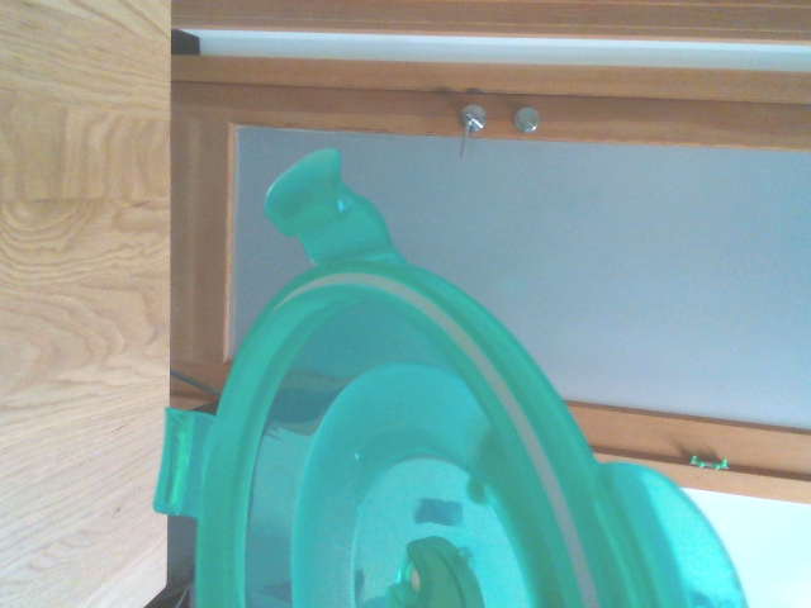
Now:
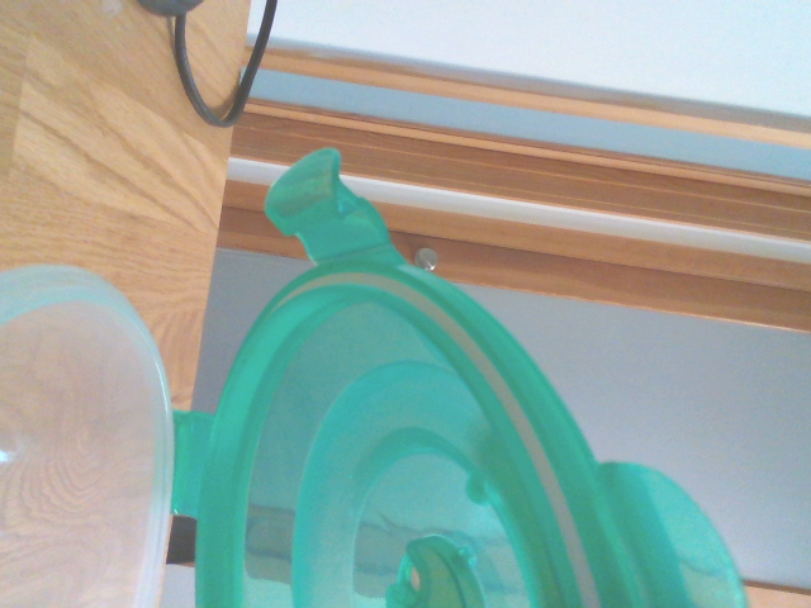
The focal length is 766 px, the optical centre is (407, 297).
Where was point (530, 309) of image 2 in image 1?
[642, 162]
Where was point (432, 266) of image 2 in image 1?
[533, 127]
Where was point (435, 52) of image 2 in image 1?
out of view
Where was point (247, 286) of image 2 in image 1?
[351, 166]
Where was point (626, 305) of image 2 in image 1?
[752, 147]
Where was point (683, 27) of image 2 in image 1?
out of view
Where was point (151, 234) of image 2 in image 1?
[61, 23]
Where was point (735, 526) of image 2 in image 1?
out of view
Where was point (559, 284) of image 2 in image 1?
[674, 131]
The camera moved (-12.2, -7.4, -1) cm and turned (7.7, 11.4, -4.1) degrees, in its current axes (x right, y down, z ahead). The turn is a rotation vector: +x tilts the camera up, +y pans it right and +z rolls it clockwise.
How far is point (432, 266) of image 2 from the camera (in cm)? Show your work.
Match in image 1: (533, 127)
Lens distortion: small
With the camera's turn undone = (533, 127) rotated by (-7.7, -11.4, 4.1) degrees = (386, 238)
Parallax in x = 386 - 432 = -46 px
Pixels from centre = 386 - 407 = -21 px
Depth = (focal length * move right - pixels from centre * move ahead) / parallax = (766 * (-12.2) - (-21) * (-1)) / (-46) = (-9345.2 - 21) / (-46) = -9366.2 / (-46) = 203.6 cm
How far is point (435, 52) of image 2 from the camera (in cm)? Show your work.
Match in image 1: out of view, so can't triangulate
Depth ~ 84.0 cm
